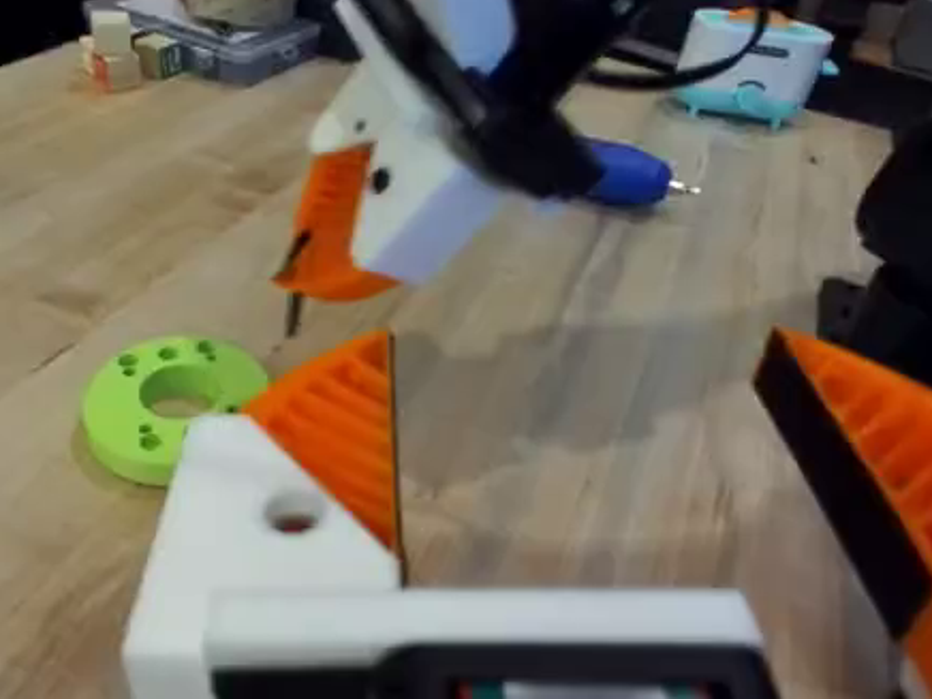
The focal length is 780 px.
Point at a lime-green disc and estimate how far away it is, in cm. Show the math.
Pixel: (178, 377)
Edge pixels: (98, 459), (220, 343)
Size in the image = √((220 − 98)² + (459 − 343)²) = 168 px
Physical size ≈ 8.4 cm
Depth = focal length × physical size ÷ size in the image = 780 × 8.4 ÷ 168 = 39.0 cm
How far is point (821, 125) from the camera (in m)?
0.82
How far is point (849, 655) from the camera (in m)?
0.32
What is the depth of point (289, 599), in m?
0.11
